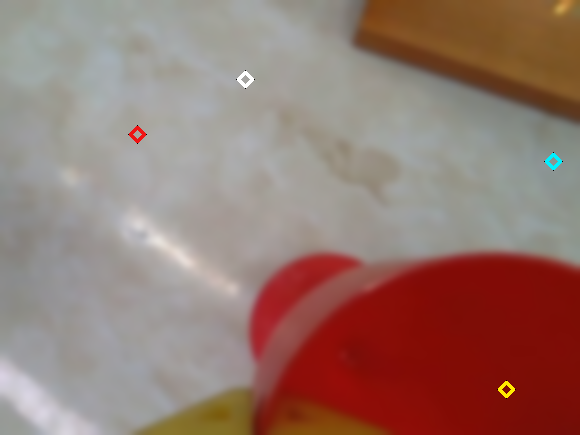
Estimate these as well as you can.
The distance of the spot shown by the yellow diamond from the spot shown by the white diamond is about 21.4 cm.
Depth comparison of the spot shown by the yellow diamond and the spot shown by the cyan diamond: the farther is the spot shown by the cyan diamond.
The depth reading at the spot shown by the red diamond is 26.8 cm.
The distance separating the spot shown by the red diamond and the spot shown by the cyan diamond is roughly 23.5 cm.
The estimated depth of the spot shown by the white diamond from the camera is 27.9 cm.
